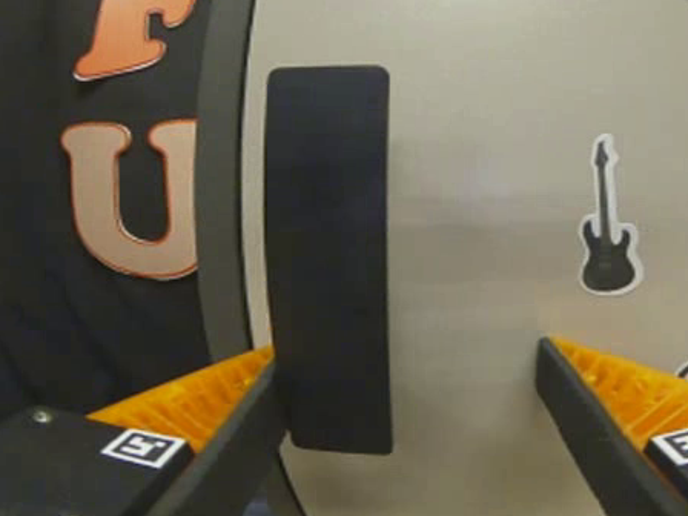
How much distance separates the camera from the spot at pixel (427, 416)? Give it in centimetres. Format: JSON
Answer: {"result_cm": 16.3}
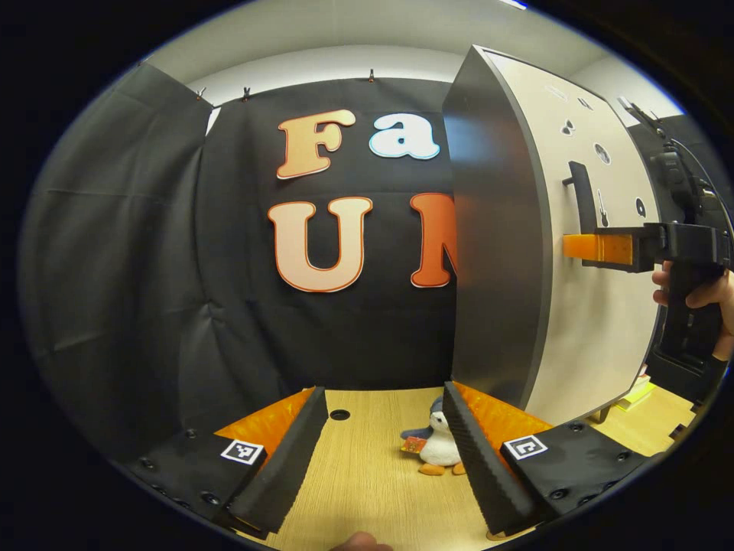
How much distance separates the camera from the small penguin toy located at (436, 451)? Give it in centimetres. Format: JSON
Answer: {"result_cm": 33.1}
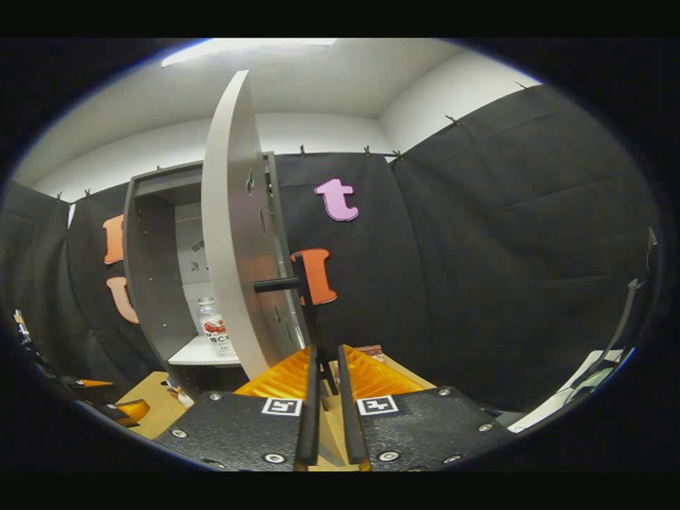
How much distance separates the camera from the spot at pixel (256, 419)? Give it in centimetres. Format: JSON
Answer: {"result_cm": 5.0}
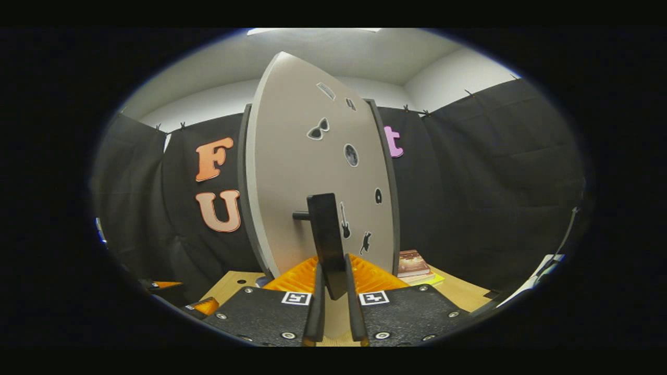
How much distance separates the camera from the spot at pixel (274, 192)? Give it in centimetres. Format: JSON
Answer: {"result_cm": 11.4}
